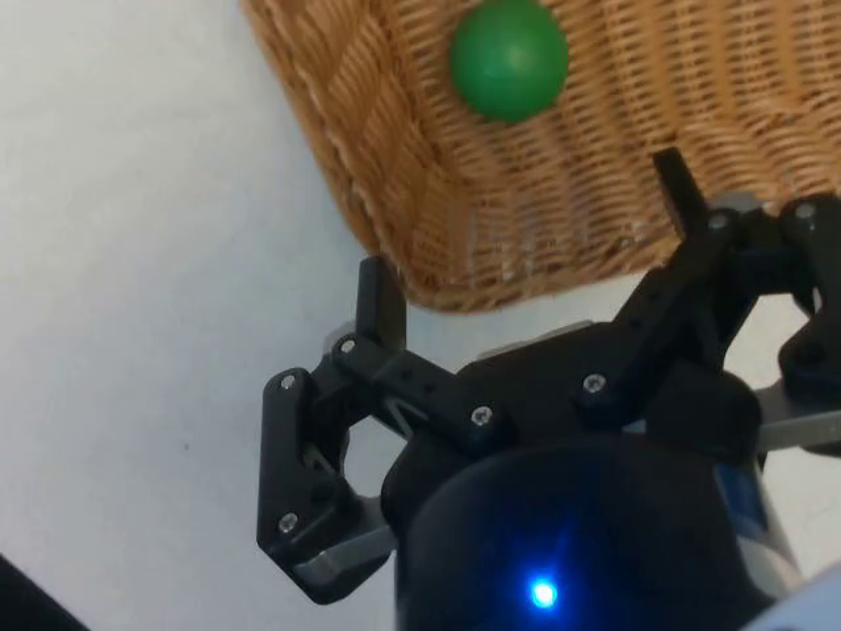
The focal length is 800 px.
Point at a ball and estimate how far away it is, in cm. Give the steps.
Pixel: (510, 61)
Edge pixels: (448, 62), (568, 62)
Size in the image = 568 - 448 = 120 px
Actual size: about 4.3 cm
Depth = focal length * actual size / size in the image = 800 * 4.3 / 120 = 28.7 cm
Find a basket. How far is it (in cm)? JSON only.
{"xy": [394, 145], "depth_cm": 30.8}
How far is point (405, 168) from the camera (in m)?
0.316
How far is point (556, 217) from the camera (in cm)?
33.5
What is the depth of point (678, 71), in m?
0.312
